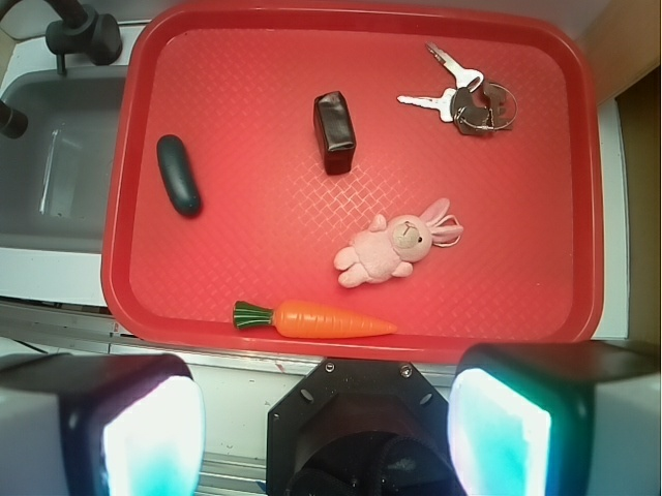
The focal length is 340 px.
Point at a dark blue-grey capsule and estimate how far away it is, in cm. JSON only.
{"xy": [179, 176], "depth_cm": 27.3}
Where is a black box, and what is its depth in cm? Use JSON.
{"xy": [334, 131], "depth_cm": 25.1}
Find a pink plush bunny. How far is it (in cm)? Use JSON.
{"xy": [397, 248], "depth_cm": 24.9}
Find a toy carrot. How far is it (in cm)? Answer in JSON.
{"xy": [317, 318], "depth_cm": 25.2}
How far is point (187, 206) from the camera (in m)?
0.275
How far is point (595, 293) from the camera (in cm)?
25.6
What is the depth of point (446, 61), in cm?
29.4
